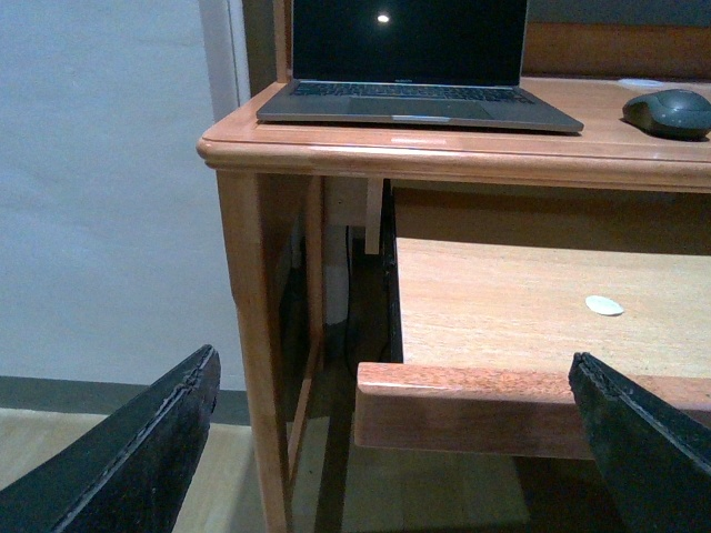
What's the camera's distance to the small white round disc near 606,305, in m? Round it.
About 0.31 metres.

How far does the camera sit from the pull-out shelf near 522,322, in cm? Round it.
Roughly 29 centimetres.

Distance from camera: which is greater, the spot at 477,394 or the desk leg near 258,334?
The desk leg near 258,334 is deeper.

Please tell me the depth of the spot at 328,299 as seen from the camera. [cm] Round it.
Its depth is about 101 centimetres.

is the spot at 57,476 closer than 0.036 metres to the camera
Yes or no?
No.

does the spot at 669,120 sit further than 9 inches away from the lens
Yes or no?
Yes.

